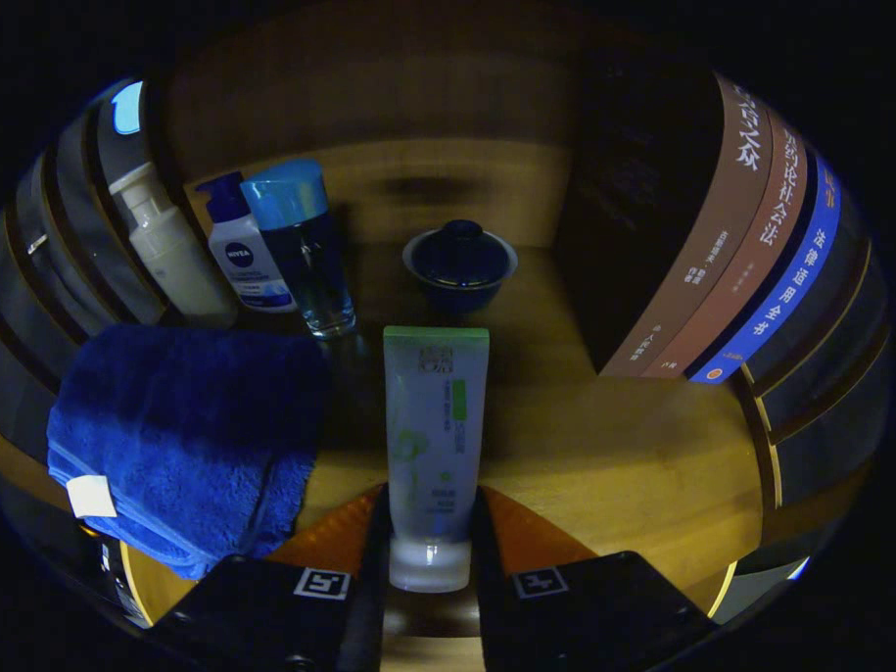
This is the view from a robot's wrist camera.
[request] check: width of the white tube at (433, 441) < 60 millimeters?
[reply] Yes
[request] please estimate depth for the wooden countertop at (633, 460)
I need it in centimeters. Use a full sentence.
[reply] Along the camera's viewing axis, the wooden countertop at (633, 460) is 15.6 centimeters out.
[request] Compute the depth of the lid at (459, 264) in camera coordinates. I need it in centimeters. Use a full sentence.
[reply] The lid at (459, 264) sits 18.0 centimeters from the camera.
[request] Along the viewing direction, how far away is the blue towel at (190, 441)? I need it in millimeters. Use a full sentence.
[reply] From where the picture was taken, the blue towel at (190, 441) is about 106 millimeters away.
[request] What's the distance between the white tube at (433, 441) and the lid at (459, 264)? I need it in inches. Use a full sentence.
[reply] The actual distance between the white tube at (433, 441) and the lid at (459, 264) is close to 4.8 inches.
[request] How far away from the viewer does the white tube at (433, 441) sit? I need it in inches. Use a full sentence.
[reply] Relative to the camera, the white tube at (433, 441) sits at a depth of 4.3 inches.
